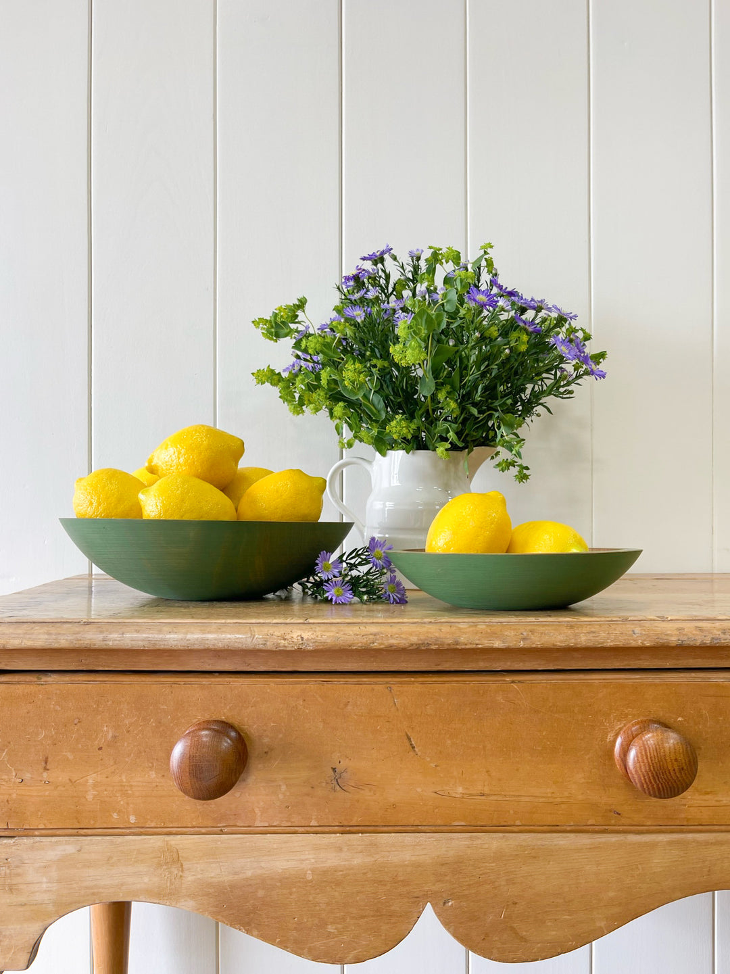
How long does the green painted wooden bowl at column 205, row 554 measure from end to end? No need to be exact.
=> 209 millimeters
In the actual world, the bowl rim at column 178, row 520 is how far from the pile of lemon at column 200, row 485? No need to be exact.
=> 53 millimeters
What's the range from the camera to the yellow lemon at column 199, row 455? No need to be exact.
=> 863 millimeters
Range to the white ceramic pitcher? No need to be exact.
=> 958 millimeters
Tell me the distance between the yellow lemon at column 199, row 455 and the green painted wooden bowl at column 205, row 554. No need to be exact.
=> 99 millimeters
